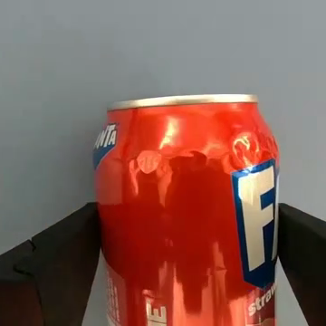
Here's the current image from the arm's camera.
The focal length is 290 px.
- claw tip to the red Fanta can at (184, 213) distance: 2.7 centimeters
